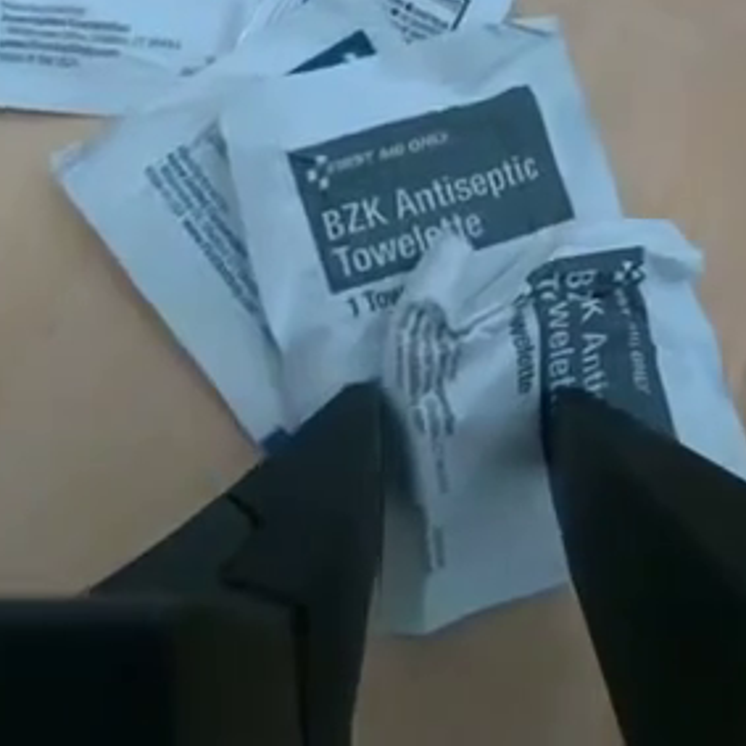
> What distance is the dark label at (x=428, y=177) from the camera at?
~11.5 centimeters.
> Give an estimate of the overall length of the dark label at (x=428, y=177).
~3.5 centimeters.
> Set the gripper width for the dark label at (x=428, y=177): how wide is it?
~1.7 centimeters.
